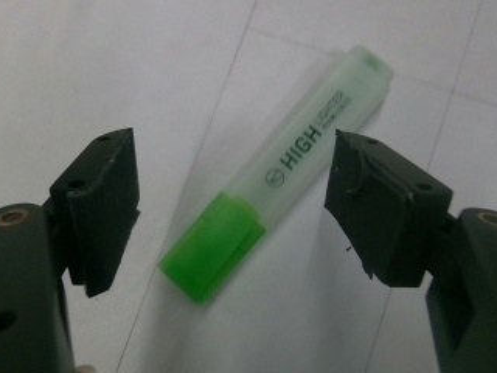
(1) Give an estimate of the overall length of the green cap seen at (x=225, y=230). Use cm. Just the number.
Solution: 4.3
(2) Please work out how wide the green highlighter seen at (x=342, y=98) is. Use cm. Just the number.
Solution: 2.3
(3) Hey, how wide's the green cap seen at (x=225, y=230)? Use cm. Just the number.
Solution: 2.3
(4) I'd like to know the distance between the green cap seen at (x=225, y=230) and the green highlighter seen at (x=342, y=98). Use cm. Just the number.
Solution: 6.8
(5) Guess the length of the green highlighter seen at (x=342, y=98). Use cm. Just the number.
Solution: 11.9
